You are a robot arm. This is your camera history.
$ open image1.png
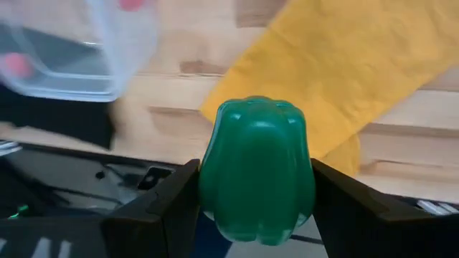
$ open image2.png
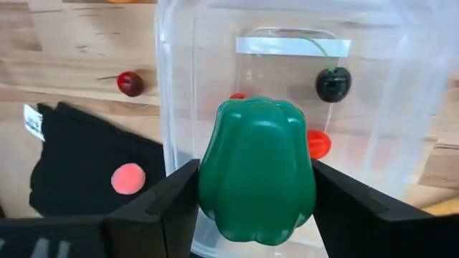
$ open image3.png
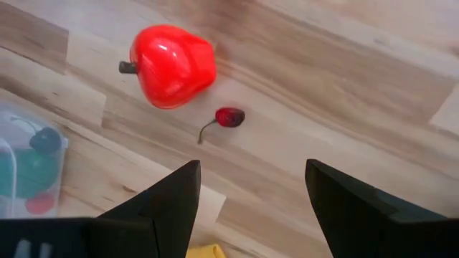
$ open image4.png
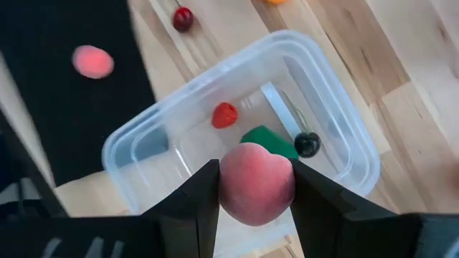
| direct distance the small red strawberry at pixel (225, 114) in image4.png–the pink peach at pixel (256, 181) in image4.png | 0.143m |
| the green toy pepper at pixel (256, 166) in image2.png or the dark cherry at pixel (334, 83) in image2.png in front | The green toy pepper |
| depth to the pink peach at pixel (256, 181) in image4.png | 0.084m |
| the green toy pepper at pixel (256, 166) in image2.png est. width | 0.042m |
